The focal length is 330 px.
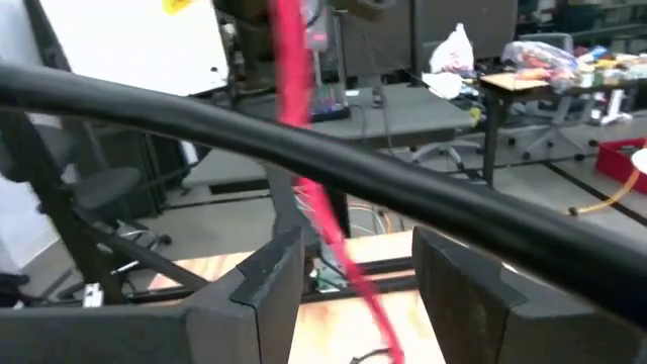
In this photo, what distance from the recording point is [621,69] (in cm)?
175.5

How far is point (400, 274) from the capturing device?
0.64m

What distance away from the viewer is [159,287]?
2.287 feet

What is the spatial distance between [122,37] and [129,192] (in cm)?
127.1

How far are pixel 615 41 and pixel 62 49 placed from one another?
455.6 centimetres

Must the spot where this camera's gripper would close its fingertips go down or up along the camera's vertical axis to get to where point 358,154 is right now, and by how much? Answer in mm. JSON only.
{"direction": "up", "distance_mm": 23}

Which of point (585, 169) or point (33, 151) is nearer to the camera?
point (33, 151)

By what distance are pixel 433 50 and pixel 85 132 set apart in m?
2.86

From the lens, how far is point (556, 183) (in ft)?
7.94

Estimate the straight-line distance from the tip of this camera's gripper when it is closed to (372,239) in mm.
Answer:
668

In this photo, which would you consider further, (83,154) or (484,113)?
(484,113)

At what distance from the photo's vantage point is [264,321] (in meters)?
0.06

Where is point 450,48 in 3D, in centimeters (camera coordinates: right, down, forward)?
(105.2, -117.4, 283.5)

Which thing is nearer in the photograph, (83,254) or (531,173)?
(83,254)

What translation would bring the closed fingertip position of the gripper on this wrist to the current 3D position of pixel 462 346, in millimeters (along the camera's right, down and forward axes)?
(20, 19, -35)

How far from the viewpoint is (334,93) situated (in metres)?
1.13

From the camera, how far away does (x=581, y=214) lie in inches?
79.50

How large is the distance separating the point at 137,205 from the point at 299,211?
2.65 meters

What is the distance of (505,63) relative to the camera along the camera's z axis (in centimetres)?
222.6

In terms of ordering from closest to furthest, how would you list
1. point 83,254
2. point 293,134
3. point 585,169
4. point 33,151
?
point 293,134, point 33,151, point 83,254, point 585,169

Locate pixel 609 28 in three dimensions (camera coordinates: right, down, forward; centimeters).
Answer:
(265.0, -145.9, 307.3)

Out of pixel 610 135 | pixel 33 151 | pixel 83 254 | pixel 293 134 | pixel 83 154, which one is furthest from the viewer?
pixel 610 135

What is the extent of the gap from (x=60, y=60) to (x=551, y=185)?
11.297 ft

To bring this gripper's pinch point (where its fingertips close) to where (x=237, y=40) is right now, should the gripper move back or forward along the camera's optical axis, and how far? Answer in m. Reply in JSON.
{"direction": "forward", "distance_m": 0.174}

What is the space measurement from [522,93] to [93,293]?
204.5cm

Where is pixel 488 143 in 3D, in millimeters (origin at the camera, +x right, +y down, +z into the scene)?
(1153, -286, 2358)

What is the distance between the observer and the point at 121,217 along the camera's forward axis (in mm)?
2547
